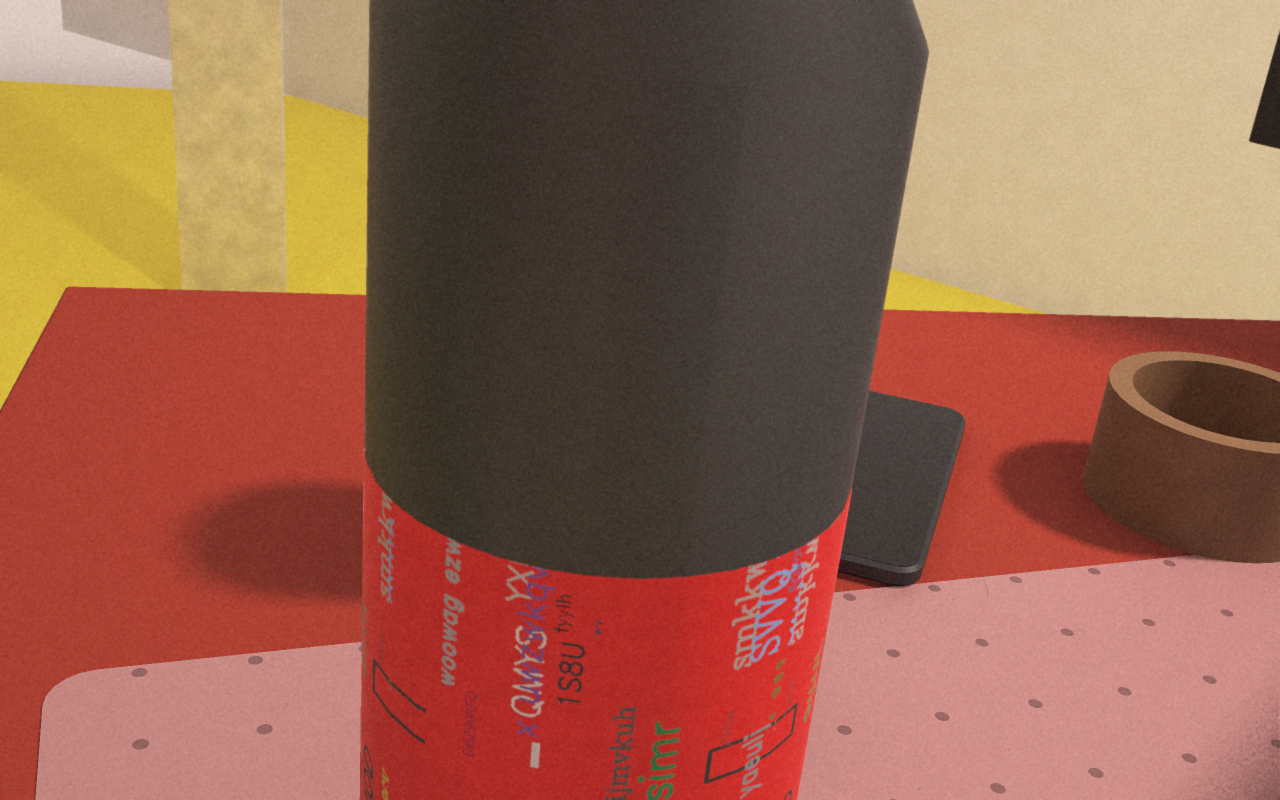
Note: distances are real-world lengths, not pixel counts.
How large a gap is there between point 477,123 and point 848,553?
1.153 ft

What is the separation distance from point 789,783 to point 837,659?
0.21m

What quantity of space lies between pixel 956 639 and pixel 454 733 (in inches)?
11.34

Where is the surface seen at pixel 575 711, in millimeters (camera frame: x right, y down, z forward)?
(-10, 50, 233)

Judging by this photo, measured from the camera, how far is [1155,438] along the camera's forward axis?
0.56m

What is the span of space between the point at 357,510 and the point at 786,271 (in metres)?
0.36

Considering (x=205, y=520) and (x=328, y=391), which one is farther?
(x=328, y=391)

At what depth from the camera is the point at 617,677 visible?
23.1 cm

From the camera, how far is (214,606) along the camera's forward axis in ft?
1.55

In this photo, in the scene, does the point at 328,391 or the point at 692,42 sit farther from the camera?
the point at 328,391

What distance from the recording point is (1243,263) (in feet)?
10.41

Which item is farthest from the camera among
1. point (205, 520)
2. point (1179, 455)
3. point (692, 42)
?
point (1179, 455)

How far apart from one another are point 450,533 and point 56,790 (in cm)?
22.1

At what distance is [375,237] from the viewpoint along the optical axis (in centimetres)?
22.7

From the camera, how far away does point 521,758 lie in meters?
0.24

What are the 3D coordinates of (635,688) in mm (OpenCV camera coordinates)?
(-1, 46, 232)

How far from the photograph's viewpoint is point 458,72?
19.8 centimetres

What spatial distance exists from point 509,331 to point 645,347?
0.065 ft

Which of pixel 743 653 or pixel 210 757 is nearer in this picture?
pixel 743 653

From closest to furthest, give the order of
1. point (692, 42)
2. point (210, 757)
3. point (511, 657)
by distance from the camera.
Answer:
point (692, 42)
point (511, 657)
point (210, 757)

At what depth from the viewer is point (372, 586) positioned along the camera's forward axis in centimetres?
25.3

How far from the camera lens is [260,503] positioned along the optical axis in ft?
1.75

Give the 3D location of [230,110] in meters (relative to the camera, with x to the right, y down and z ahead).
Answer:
(-0.820, -0.580, 2.888)
